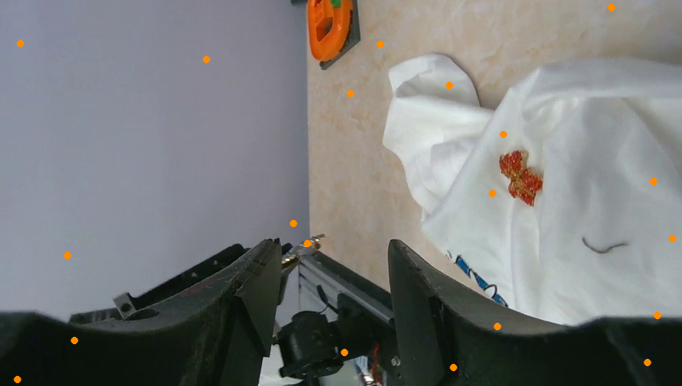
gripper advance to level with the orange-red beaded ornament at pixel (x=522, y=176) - 3.9 in
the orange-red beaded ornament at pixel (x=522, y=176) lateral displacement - 5.6 in right
